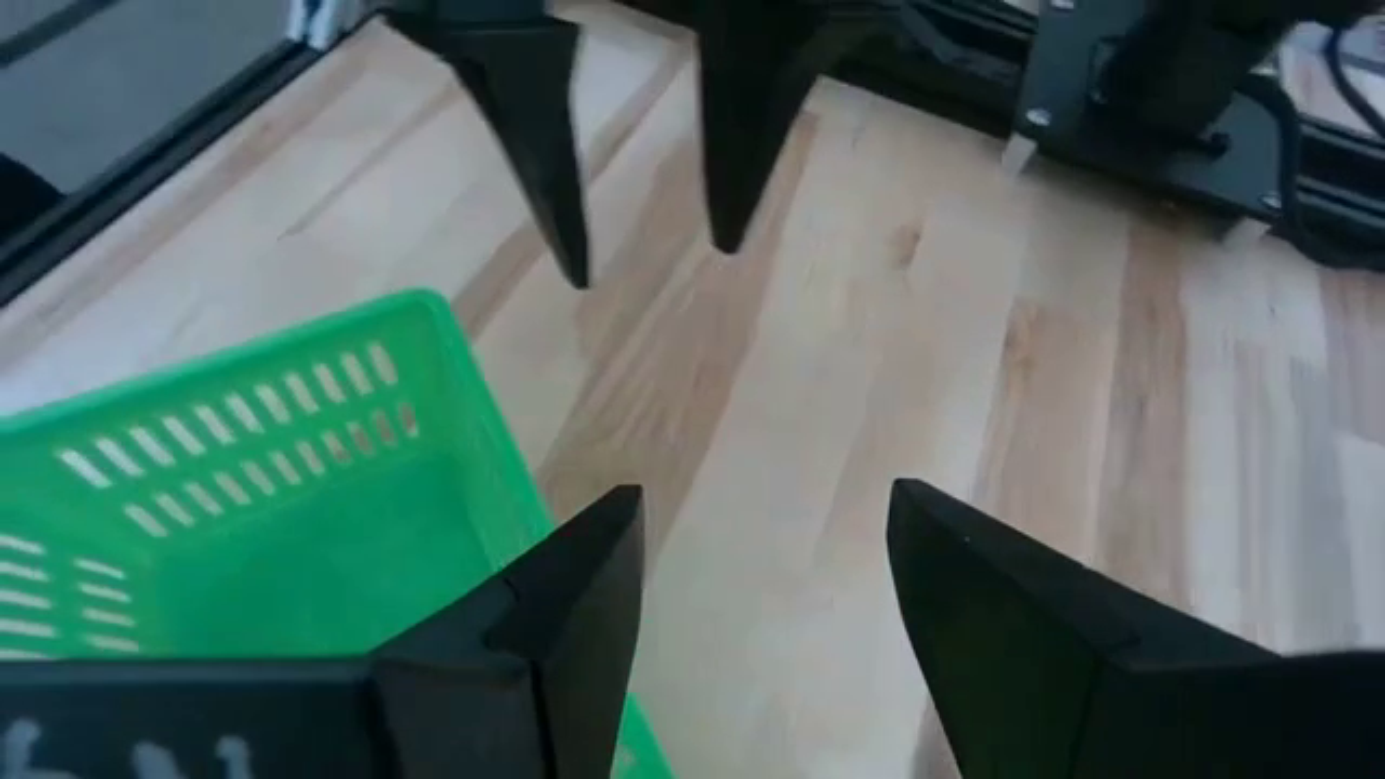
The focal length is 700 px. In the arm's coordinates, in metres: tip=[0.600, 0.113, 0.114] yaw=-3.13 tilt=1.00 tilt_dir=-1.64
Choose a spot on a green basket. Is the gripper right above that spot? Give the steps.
Green basket: pixel (267, 498)
Spot straight below the gripper: (684, 686)
Gap right in the image ≈ -0.123 m
Gap up in the image ≈ 0.044 m
Image right, in the arm's axes = (cos(yaw), sin(yaw)) = (cos(-3.13), sin(-3.13)) = (-1.000, -0.012)
Image up, in the arm's axes = (-sin(yaw), cos(yaw)) = (0.012, -1.000)
Move = gap right * image right + gap up * image up = -0.123 * (-1.000, -0.012) + 0.044 * (0.012, -1.000) = (0.124, -0.043) m
Target = tip + move = (0.600, 0.113) + (0.124, -0.043) = (0.724, 0.070) m
Distance to move = sqrt(0.124^2 + (-0.043)^2) = 0.131 m
Lined up (within 0.02 m)? 0.131 >= 0.02, so no
